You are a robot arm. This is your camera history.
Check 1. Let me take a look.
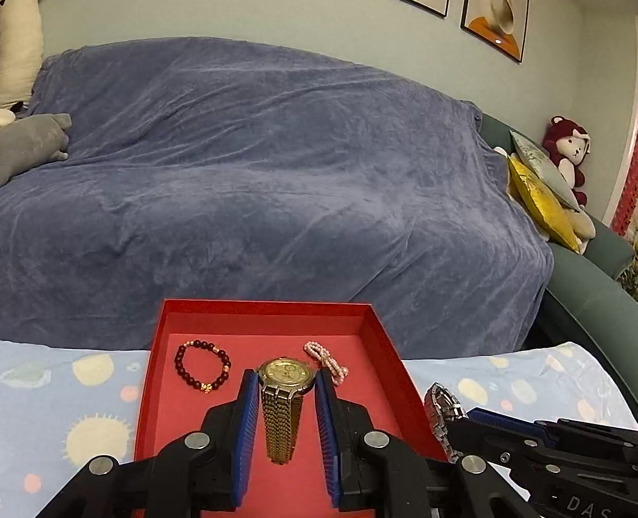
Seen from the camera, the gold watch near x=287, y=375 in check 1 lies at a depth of 12 cm.
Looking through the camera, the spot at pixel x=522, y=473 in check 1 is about 9 cm away.
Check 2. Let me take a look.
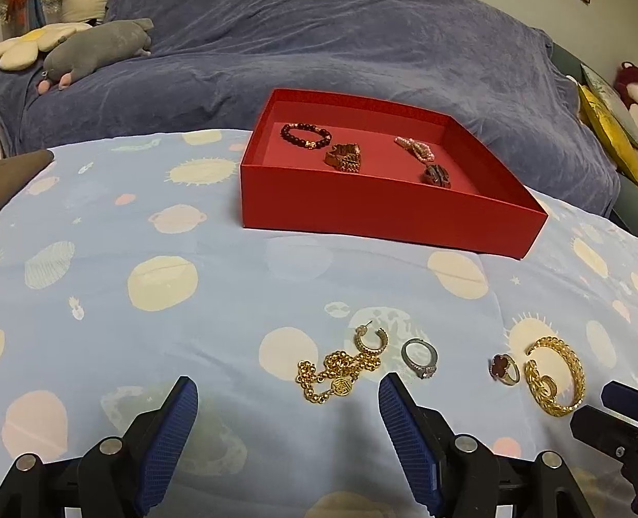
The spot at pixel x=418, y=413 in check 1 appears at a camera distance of 26 cm.
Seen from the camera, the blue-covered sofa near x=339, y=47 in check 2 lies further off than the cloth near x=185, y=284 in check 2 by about 75 cm.
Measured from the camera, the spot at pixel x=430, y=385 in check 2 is 15 cm away.
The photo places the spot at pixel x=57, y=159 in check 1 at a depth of 79 cm.
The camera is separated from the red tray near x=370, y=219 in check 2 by 22 cm.
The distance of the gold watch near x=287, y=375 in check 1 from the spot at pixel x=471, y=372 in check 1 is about 36 cm.
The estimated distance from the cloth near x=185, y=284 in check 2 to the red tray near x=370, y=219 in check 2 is 13 cm.
